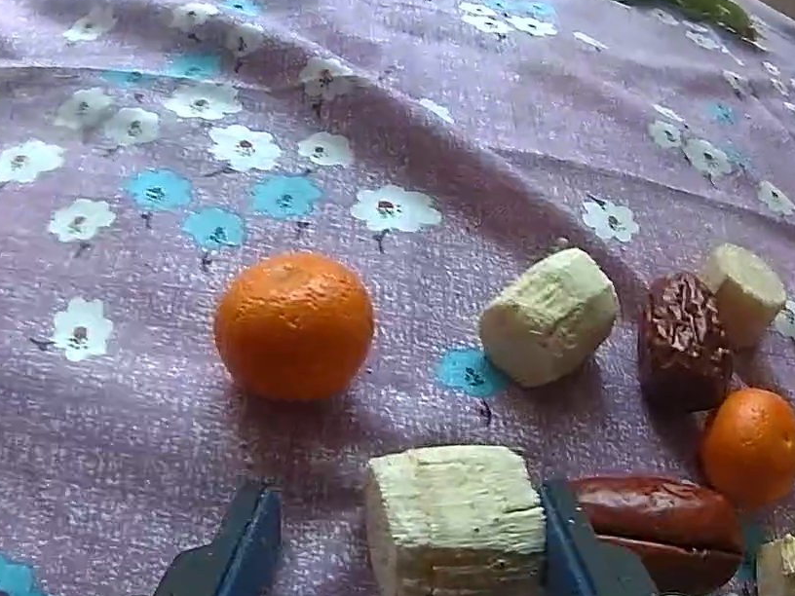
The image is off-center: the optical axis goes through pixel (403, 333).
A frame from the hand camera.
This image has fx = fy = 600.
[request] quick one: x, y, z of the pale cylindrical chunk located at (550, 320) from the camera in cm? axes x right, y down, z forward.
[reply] (3.6, -0.4, 14.6)
